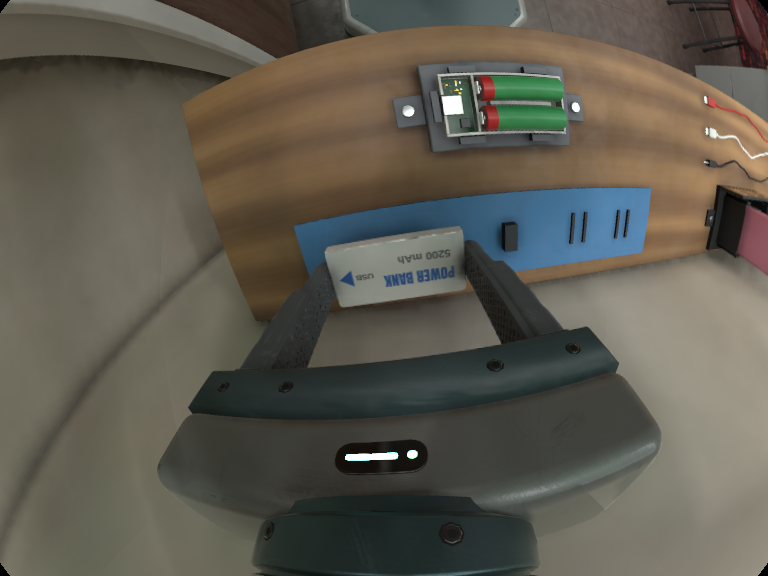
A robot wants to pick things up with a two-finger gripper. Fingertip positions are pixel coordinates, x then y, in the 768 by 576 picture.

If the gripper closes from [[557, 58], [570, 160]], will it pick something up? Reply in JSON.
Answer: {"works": false, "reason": "off_balance"}

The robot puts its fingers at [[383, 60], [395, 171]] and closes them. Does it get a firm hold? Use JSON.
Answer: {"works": false, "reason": "slips"}

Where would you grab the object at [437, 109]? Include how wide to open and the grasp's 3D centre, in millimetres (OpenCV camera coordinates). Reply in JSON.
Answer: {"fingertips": [[477, 50], [493, 161]], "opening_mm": 89, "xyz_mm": [76, -135, 171]}

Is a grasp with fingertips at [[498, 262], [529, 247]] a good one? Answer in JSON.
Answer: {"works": false, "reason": "slips"}

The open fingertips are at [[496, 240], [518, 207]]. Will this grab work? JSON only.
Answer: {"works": false, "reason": "slips"}

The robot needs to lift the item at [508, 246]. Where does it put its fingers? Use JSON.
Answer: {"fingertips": [[488, 237], [525, 232]]}

